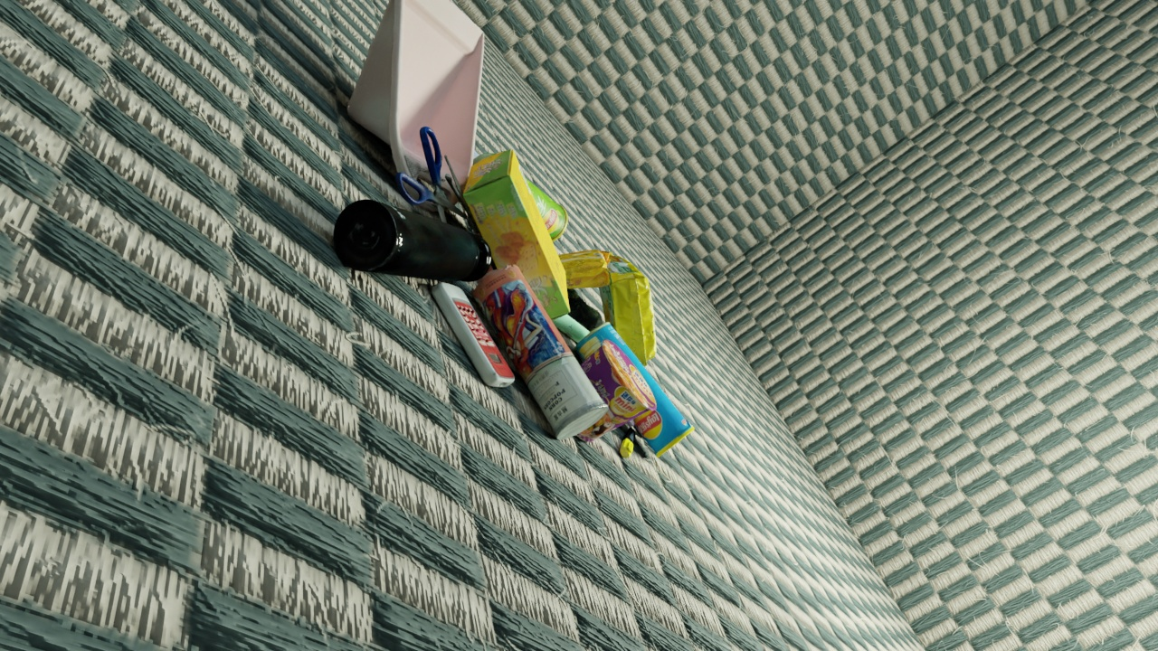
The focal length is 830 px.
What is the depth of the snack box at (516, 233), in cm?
114.9
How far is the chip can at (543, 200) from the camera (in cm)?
131.1
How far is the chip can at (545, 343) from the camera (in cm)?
100.1
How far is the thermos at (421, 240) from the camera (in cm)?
89.3
